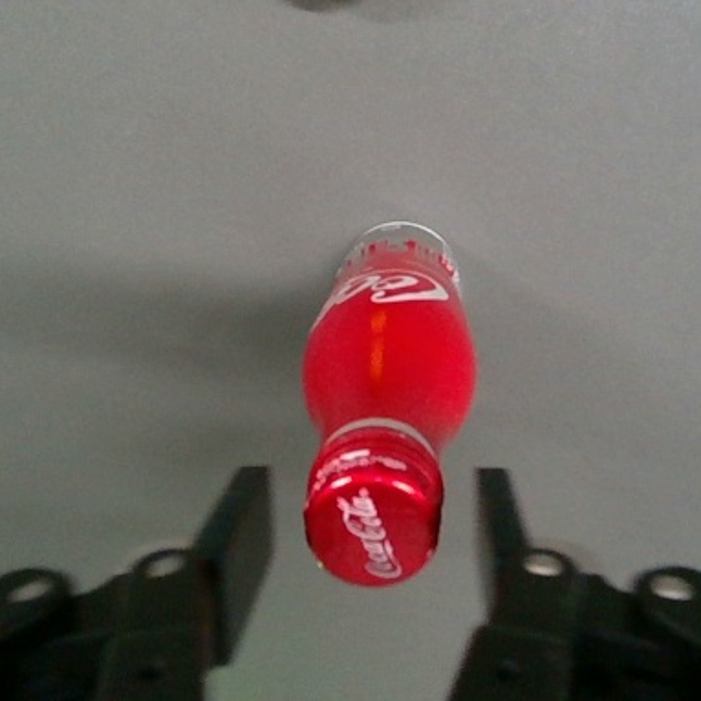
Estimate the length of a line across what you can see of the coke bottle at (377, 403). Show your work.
Real size ≈ 4.2 cm
Opposite edges: (308, 403), (469, 403)
Size in the image = 469 − 308 = 161 px
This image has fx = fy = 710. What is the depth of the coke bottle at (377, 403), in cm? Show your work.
Depth = focal length × real size ÷ size in the image = 710 × 4.2 ÷ 161 = 18.5 cm
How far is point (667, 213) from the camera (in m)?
0.305
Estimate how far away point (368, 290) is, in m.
0.202
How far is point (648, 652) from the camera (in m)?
0.094
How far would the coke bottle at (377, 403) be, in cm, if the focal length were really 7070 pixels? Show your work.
Depth = focal length × real size ÷ size in the image = 7070 × 4.2 ÷ 161 = 184.4 cm
